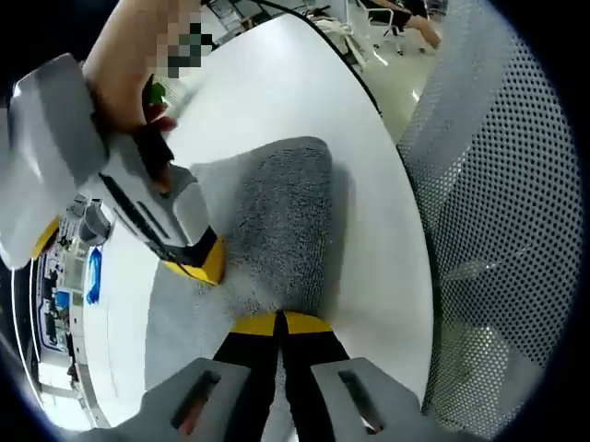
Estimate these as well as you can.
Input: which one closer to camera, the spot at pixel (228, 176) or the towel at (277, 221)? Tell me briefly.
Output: The towel at (277, 221) is in front.
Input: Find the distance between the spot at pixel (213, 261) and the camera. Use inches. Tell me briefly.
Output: I'd say 4.8 inches.
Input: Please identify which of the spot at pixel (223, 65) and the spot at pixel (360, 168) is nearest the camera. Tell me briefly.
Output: Pretty sure it's the spot at pixel (360, 168).
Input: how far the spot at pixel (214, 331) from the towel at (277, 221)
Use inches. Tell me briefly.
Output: Around 3.9 inches, point to point.
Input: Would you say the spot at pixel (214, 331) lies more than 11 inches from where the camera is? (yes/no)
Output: no
